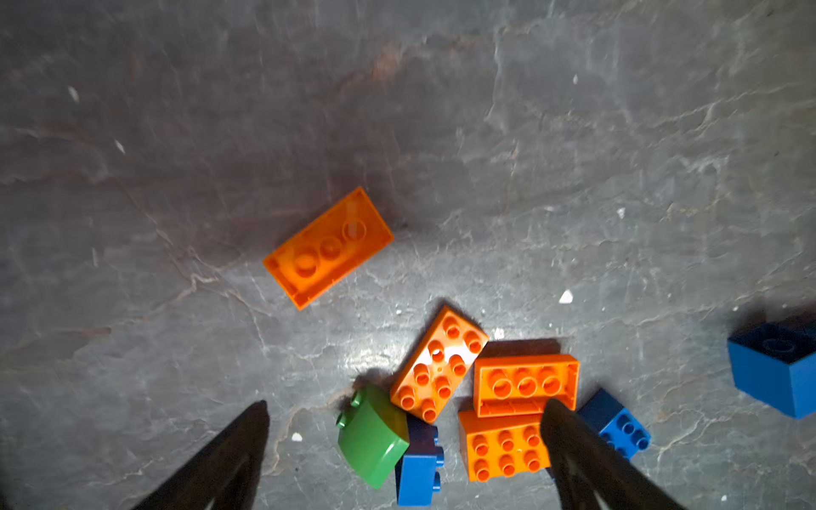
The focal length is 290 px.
If the longer blue brick seen at [615, 426] were mistakenly moved to exactly where the green curved brick seen at [373, 434] is, would it shift to the right or left? left
Which direction, right or left, would the green curved brick seen at [373, 434] need to go to end up on the other side of the longer blue brick seen at [615, 426] as seen by the camera? right
In OpenGL-style texture coordinates with v = 0 at the bottom of the image, which has the smaller v, the longer blue brick seen at [615, 426] or the stray orange brick seen at [328, 247]? the longer blue brick
Going from the top of the image toward the bottom, which do you get to later: the stray orange brick seen at [328, 247] or the small blue brick seen at [420, 468]? the small blue brick
